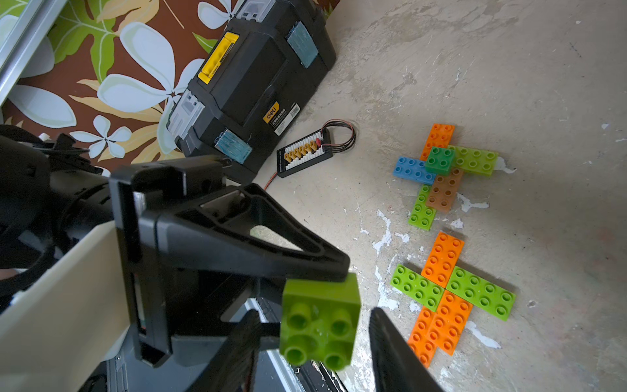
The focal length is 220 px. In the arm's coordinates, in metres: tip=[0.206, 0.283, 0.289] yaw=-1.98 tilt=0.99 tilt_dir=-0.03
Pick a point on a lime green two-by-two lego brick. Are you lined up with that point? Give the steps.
Lime green two-by-two lego brick: at (319, 322)
Where the gripper would land if it went straight down: (313, 320)
Error right in the image ≈ 0.005 m
Error up in the image ≈ 0.000 m
Image right, in the arm's axes = (cos(yaw), sin(yaw)) = (cos(-1.98), sin(-1.98)) = (-0.398, -0.917)
Image up, in the arm's axes = (-sin(yaw), cos(yaw)) = (0.917, -0.398)
Move = error right × image right + error up × image up = 0.005 × (-0.398, -0.917) + 0.000 × (0.917, -0.398) = (-0.002, -0.005) m
Goal = tip + move = (0.206, 0.283) + (-0.002, -0.005) = (0.204, 0.278) m
Length of the move = √((-0.002)² + (-0.005)²) = 0.005 m
Lined up (within 0.02 m)? 0.005 < 0.02, so yes
